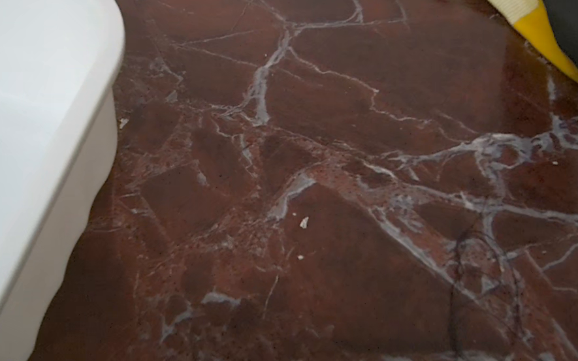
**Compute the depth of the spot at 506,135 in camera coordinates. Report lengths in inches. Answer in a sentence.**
The spot at 506,135 is at a depth of 9.7 in.

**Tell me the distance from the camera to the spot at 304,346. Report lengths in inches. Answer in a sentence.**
The spot at 304,346 has a depth from the camera of 6.9 in.

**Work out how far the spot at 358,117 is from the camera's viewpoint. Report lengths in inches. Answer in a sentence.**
Relative to the camera, the spot at 358,117 sits at a depth of 9.4 in.

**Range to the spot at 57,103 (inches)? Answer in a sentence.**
The spot at 57,103 has a depth from the camera of 7.7 in.

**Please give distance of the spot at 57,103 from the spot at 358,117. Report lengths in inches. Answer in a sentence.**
Taking depth into account, the spot at 57,103 and the spot at 358,117 are 6.0 in apart.

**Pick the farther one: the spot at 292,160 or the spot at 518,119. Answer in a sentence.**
Between the spot at 292,160 and the spot at 518,119, the more distant from the lens is the spot at 518,119.

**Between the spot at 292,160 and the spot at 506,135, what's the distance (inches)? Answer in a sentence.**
The 3D distance between the spot at 292,160 and the spot at 506,135 comes to 4.6 in.

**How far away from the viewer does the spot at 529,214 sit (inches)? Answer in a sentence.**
The spot at 529,214 has a depth from the camera of 8.7 in.

